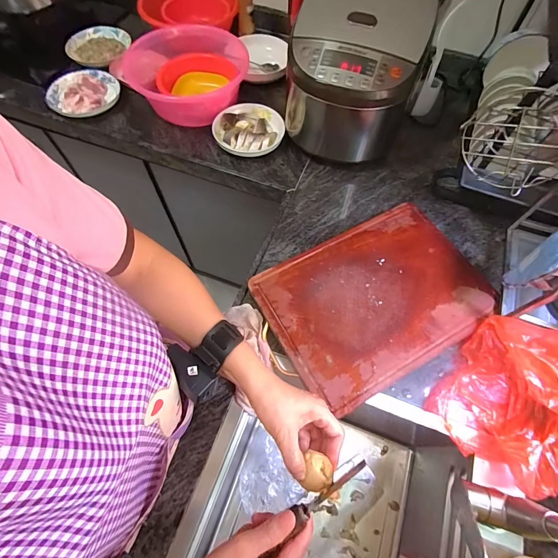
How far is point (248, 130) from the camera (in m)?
0.76
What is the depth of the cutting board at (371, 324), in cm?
59.7
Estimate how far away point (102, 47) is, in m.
0.88
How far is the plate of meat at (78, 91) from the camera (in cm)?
81.5
